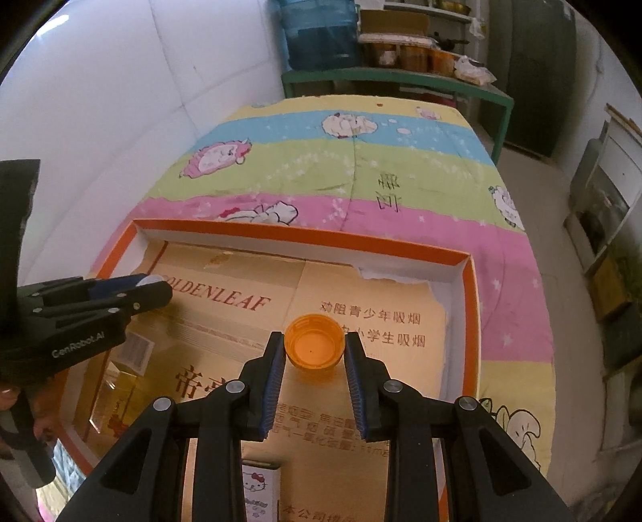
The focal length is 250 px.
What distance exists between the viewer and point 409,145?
0.903 ft

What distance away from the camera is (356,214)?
8.20 inches

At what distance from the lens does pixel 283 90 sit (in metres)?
0.69

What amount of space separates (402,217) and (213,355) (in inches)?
7.22

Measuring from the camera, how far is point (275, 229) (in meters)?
0.17

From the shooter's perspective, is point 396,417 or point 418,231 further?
point 418,231

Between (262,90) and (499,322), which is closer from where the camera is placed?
(499,322)

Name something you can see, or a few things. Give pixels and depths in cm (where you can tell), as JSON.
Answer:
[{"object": "small Hello Kitty tin", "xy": [260, 487]}, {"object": "orange bottle cap", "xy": [314, 345], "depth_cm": 12.0}]

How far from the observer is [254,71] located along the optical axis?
1.654ft

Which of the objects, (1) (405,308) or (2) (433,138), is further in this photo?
(2) (433,138)

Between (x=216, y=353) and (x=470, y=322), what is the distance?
155 millimetres

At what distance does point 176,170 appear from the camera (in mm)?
318

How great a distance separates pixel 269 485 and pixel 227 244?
17.5 centimetres

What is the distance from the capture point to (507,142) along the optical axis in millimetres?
1228

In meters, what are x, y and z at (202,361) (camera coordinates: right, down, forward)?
(-0.076, 0.057, 0.144)

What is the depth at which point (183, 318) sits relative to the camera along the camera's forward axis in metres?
0.17

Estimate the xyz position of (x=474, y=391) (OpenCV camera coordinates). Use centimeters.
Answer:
(7.6, 5.6, 9.2)

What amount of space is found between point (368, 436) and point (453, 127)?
0.44 metres
